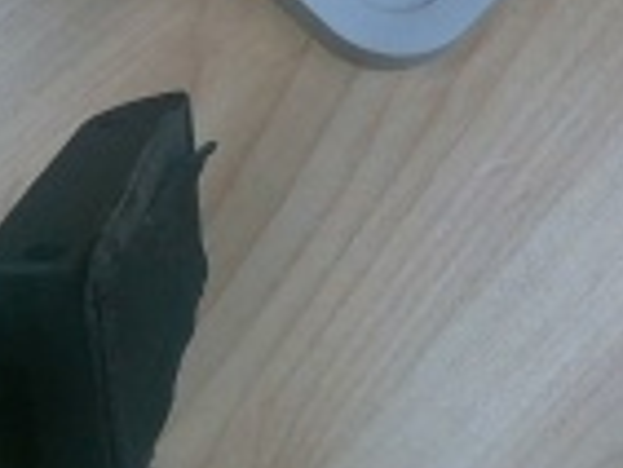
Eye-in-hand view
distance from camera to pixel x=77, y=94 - 20.2 cm
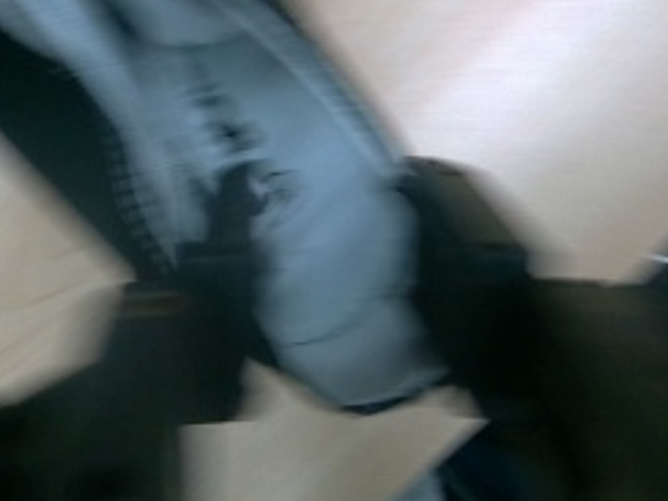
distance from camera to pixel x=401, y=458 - 19.1 cm
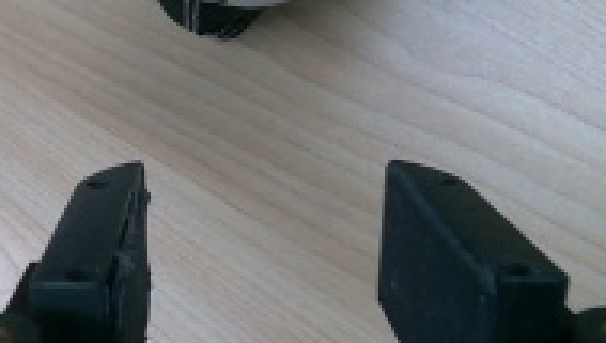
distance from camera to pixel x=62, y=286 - 7.1 cm
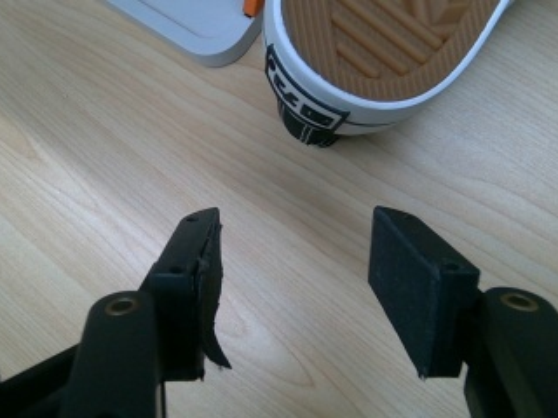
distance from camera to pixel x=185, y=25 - 19.6 cm
